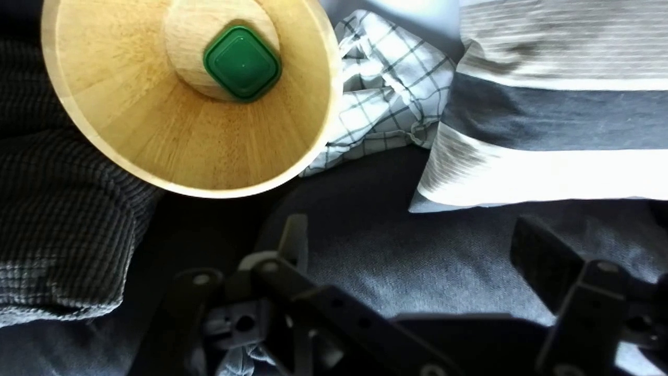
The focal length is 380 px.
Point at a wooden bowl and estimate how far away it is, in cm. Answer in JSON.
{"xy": [207, 147], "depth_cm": 53.6}
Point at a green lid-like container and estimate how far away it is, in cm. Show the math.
Position in the image: (242, 63)
Opposite edges: (221, 85), (264, 42)
Size in the image = √((264 − 221)² + (85 − 42)²) = 61 px
Physical size ≈ 8.9 cm
Distance from the camera = focal length × physical size ÷ size in the image = 380 × 8.9 ÷ 61 = 55.4 cm
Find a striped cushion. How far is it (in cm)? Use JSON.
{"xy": [553, 128], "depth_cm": 39.3}
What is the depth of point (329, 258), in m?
0.56
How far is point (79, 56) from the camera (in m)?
0.41
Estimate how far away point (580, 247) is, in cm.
51.3
